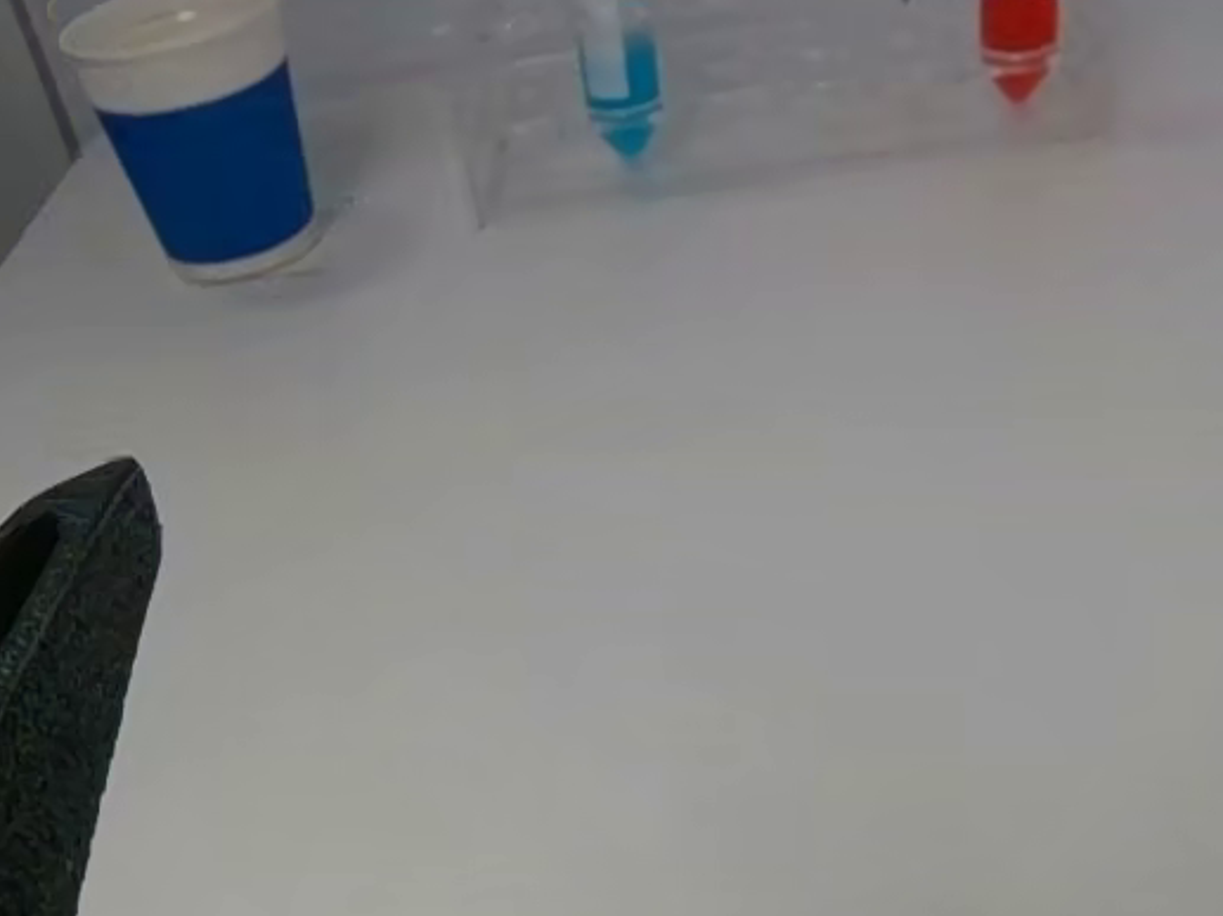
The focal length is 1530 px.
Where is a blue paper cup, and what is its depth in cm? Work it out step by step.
Position in the image: (173, 50)
Edge pixels: (111, 146), (295, 115)
Size in the image = sqrt((295 - 111)^2 + (146 - 115)^2) = 187 px
Physical size ≈ 6.5 cm
Depth = focal length * physical size / size in the image = 1530 * 6.5 / 187 = 53.2 cm
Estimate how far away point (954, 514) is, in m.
0.391
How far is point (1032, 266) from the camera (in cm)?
48.1
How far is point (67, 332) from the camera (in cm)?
55.1
